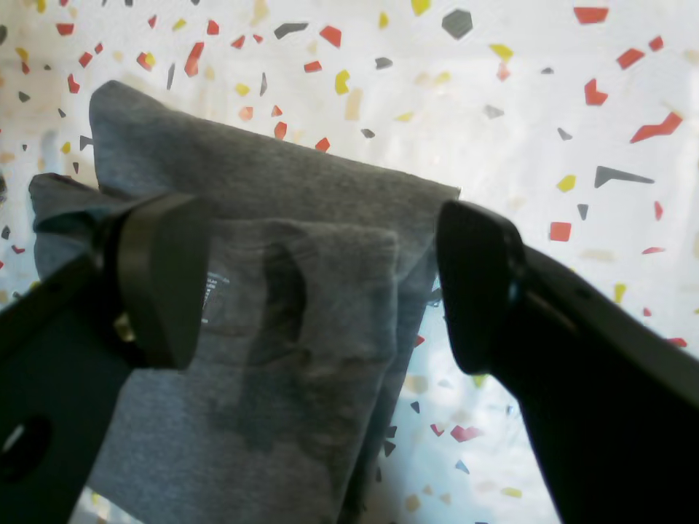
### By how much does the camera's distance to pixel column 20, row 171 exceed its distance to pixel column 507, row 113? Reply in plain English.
It's 6.4 centimeters deeper.

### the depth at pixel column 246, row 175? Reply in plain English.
Looks like 20.5 centimeters.

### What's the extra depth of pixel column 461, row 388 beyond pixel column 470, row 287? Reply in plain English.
Roughly 13.2 centimeters farther from the camera.

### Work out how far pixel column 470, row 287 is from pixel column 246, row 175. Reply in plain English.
Looks like 15.0 centimeters.

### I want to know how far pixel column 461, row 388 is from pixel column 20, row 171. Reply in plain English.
33.0 centimeters or so.

